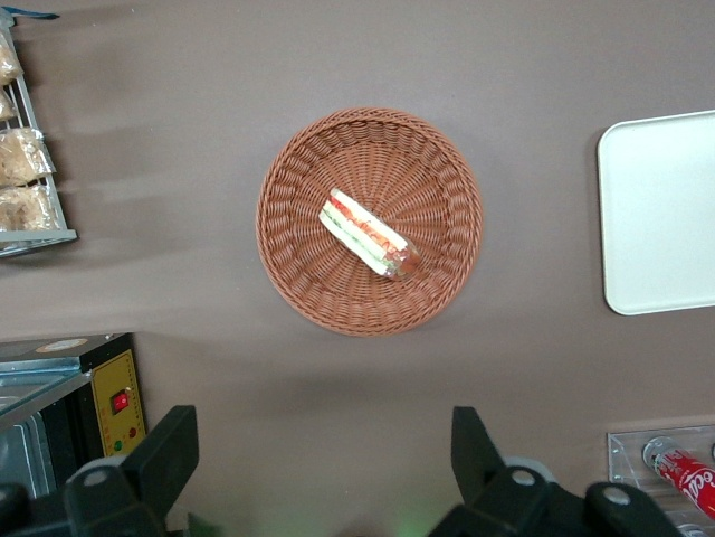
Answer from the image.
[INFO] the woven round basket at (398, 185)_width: 0.290 m
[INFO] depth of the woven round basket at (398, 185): 0.588 m
